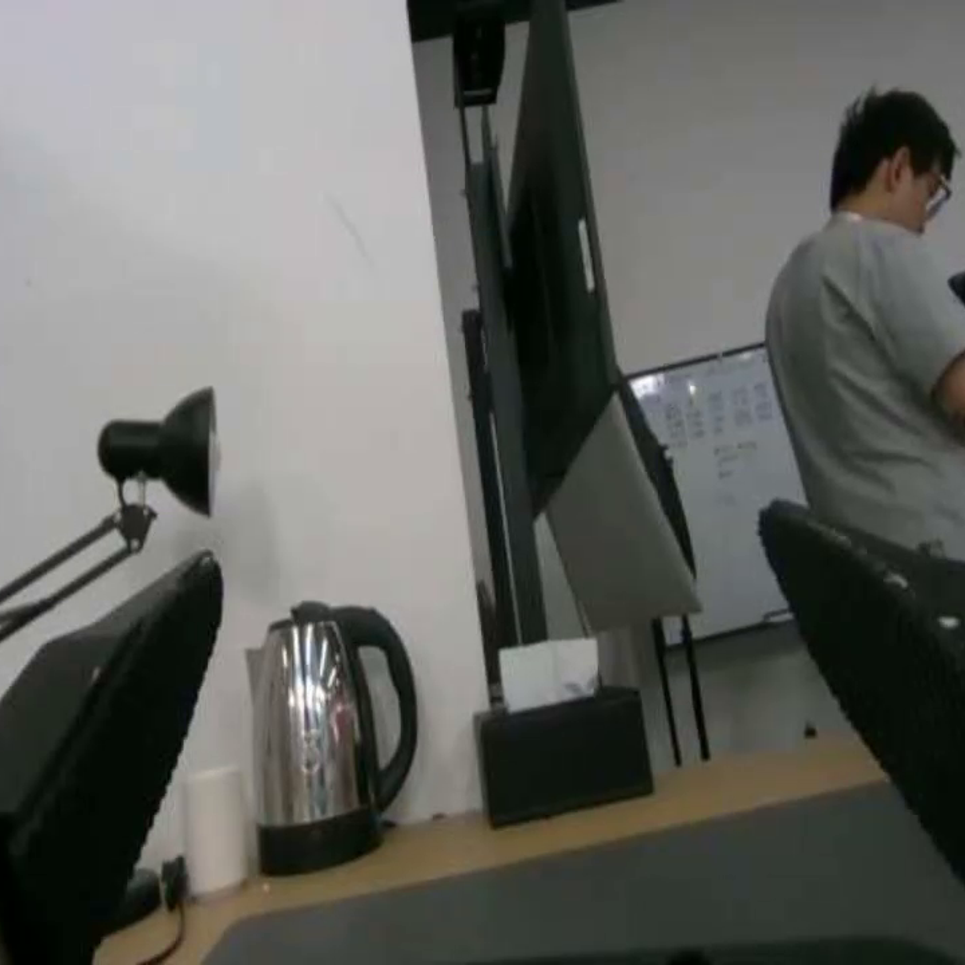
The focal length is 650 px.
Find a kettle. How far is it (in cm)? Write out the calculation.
Pixel: (323, 788)
Edges: (255, 739), (416, 739)
Size in the image = 416 - 255 = 161 px
Actual size ~ 19.9 cm
Depth = focal length * actual size / size in the image = 650 * 19.9 / 161 = 80.3 cm
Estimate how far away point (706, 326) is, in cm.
308.0
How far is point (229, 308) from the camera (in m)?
0.977
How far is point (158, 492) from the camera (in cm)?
94.5
